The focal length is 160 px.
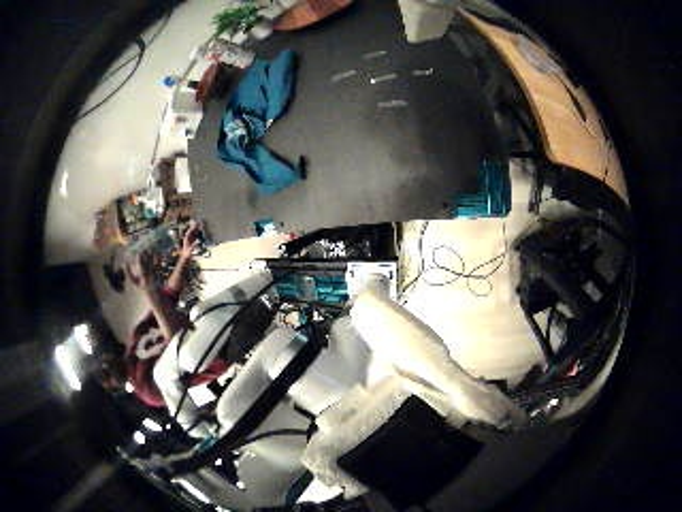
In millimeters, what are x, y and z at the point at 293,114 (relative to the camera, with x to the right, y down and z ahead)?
(-105, -319, 287)

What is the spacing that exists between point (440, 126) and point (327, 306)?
0.56 m

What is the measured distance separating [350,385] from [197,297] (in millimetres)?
5581

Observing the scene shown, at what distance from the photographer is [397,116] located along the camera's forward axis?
0.21 metres

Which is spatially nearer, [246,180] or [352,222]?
[352,222]

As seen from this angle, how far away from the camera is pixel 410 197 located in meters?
0.26

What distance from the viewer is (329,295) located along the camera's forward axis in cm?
51.9

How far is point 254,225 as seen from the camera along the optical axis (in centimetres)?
45.4

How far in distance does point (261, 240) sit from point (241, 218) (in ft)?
4.30

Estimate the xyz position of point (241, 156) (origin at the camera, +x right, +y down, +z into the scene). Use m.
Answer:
(-0.259, -0.257, 0.348)

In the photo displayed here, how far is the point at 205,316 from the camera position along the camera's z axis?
0.35 metres

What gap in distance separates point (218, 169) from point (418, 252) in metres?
1.19

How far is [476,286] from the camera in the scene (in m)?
0.92

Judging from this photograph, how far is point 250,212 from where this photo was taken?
445 mm

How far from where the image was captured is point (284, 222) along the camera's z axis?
1.303 ft

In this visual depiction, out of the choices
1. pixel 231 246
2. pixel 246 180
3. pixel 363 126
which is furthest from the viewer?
pixel 231 246

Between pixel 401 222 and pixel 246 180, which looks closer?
pixel 246 180

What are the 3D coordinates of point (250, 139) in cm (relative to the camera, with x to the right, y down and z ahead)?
(-23.1, -29.5, 33.1)

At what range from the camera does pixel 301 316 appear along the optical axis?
70.7 centimetres

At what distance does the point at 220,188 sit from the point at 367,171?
0.54 metres

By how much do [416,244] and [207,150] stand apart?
4.147 ft

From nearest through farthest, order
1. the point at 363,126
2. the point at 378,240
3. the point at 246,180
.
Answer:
1. the point at 363,126
2. the point at 246,180
3. the point at 378,240

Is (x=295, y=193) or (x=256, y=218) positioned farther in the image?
(x=256, y=218)
